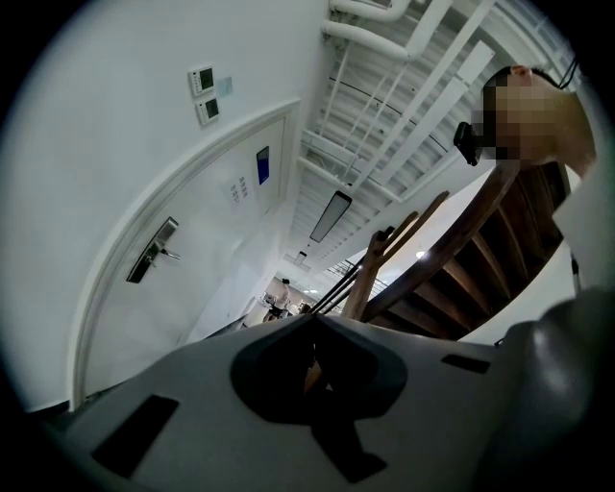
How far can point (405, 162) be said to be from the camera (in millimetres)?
1068

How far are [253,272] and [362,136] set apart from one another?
7.549ft

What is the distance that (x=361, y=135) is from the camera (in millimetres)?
1060

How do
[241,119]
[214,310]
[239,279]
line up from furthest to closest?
[239,279] > [214,310] > [241,119]

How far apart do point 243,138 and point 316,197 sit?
1.514 meters

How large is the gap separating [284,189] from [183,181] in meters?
1.173

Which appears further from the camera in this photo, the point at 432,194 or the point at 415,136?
the point at 432,194

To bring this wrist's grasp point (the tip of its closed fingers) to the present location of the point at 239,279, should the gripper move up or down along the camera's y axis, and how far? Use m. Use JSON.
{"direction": "down", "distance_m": 0.418}

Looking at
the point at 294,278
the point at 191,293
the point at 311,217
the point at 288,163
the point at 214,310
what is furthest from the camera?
the point at 294,278

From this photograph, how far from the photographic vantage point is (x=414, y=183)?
3.691 feet

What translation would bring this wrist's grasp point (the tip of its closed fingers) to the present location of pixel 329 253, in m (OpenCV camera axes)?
(0.411, 0.167, 3.126)

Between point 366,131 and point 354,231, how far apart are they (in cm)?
147.4

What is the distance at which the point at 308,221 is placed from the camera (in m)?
2.629

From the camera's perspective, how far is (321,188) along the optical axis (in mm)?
1860

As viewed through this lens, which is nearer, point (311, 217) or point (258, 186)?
point (258, 186)

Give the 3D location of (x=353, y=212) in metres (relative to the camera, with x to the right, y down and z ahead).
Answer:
(0.596, -0.431, 1.954)

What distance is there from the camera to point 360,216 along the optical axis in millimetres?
1933

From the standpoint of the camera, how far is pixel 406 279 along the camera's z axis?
98.3cm

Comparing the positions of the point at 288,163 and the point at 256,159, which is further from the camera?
the point at 288,163

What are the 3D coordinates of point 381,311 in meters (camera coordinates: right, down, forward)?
(0.599, 0.576, 1.075)

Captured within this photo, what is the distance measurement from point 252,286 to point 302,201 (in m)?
1.924

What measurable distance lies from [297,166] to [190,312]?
1717 millimetres

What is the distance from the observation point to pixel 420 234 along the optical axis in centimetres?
118.3

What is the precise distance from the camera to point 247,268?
185.9cm

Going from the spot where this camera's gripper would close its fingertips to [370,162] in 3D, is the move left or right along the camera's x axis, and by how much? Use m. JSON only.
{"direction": "right", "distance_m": 0.462}

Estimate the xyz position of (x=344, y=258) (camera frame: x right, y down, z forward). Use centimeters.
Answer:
(69.2, 31.7, 288.7)

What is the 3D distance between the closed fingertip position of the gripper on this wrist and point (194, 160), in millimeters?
640
